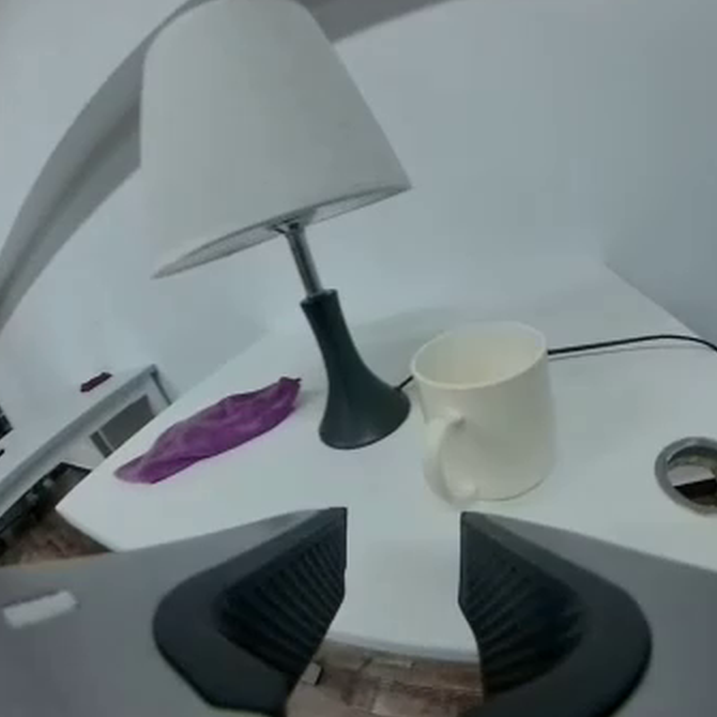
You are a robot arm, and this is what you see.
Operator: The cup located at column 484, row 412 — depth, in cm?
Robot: About 16.4 cm
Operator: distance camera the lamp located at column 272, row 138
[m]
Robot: About 0.153 m
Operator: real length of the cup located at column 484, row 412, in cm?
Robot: About 11.6 cm
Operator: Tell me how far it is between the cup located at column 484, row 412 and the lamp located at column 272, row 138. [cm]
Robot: About 19.0 cm
